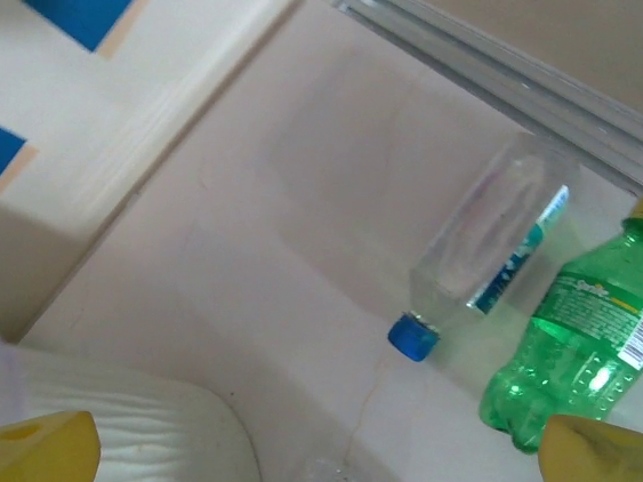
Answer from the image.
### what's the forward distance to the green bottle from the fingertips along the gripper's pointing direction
12.7 centimetres

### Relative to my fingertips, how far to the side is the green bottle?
14.8 centimetres right

